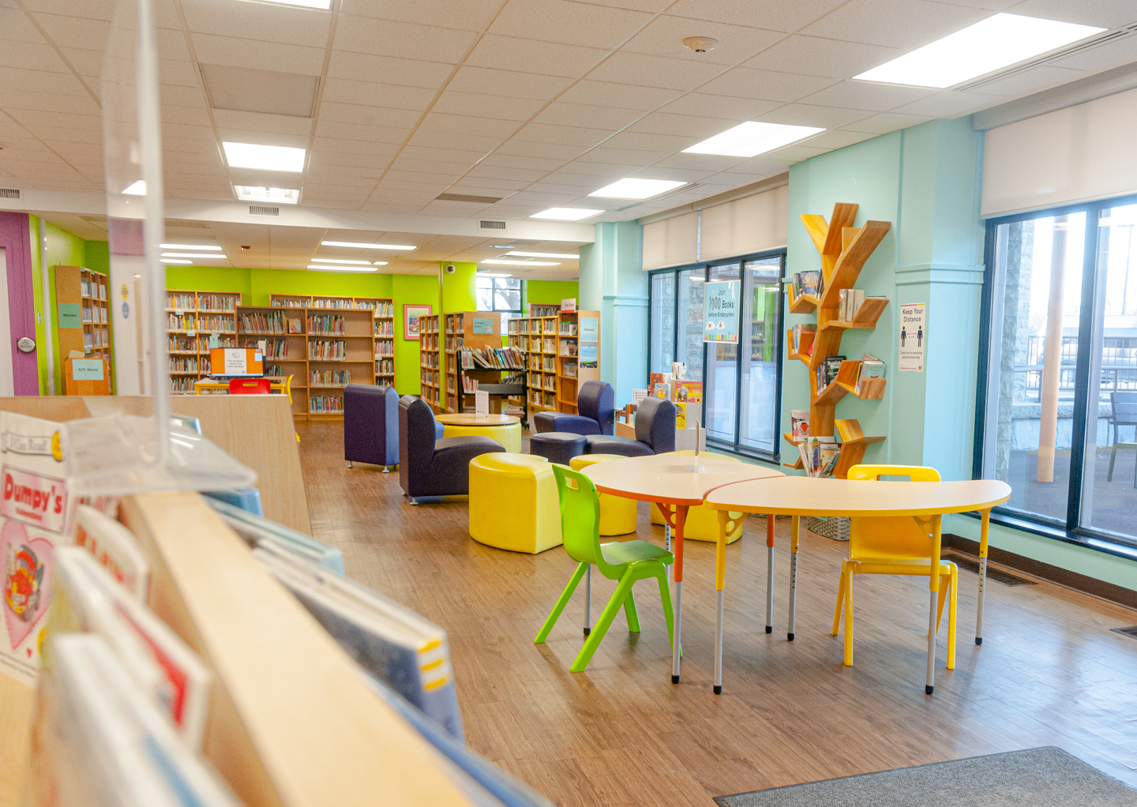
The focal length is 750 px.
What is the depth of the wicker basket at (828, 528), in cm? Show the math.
Endpoints: (806, 527), (850, 528)
Real span ≈ 31.3 cm
Span in the image = √((850 − 806)² + (528 − 527)²) = 44 px
Depth = focal length × real span / span in the image = 750 × 31.3 / 44 = 533.5 cm
